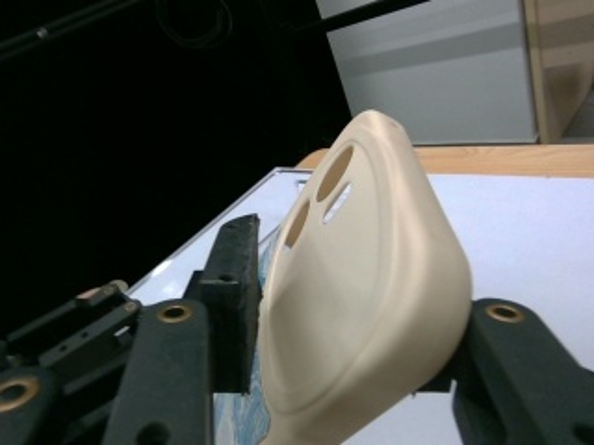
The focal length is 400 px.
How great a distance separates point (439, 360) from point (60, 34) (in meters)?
1.266

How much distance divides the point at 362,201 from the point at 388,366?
32mm

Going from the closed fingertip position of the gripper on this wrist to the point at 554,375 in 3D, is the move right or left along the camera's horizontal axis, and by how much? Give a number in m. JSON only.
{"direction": "right", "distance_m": 0.032}

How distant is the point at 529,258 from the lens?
32.7cm

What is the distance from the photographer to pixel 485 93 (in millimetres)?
1422

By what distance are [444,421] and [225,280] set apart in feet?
0.750

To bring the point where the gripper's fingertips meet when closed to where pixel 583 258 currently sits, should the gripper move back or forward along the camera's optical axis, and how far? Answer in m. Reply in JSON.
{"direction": "forward", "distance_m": 0.195}

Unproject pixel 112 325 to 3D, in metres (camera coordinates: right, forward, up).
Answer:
(-0.086, 0.183, -0.048)

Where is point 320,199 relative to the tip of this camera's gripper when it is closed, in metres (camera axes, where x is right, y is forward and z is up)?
(0.003, 0.005, 0.013)

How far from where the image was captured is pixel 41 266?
41.41 inches

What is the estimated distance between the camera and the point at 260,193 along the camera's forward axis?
0.625 meters

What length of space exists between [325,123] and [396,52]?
36.8cm

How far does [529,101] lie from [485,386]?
1555 millimetres

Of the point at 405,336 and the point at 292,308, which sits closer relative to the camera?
the point at 405,336

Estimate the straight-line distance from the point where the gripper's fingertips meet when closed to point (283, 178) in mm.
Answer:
528

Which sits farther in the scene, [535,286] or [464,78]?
[464,78]

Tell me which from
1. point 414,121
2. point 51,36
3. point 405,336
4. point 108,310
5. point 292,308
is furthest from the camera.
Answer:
point 414,121

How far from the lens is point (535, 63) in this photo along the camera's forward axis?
4.265 ft

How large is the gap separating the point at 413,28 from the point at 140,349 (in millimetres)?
1602

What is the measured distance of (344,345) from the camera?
8.3 cm

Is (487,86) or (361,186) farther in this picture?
(487,86)

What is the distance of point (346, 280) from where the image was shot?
0.093m

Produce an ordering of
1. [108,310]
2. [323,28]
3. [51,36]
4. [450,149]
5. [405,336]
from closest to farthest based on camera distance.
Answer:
[405,336]
[108,310]
[450,149]
[51,36]
[323,28]

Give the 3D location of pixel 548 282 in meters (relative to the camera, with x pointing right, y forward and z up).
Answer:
(0.184, 0.303, -0.044)

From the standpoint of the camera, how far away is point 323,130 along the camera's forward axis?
64.74 inches

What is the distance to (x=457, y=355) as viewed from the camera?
7.2 centimetres

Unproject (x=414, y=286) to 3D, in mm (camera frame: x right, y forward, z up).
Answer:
(21, 75, -12)
